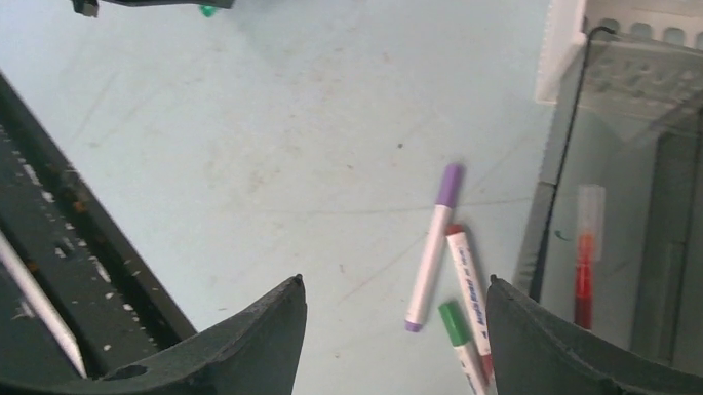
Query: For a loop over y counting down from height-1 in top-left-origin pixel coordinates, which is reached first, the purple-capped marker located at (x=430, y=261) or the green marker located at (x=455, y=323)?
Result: the green marker
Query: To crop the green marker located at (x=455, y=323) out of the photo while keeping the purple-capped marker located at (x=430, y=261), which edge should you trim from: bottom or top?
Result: bottom
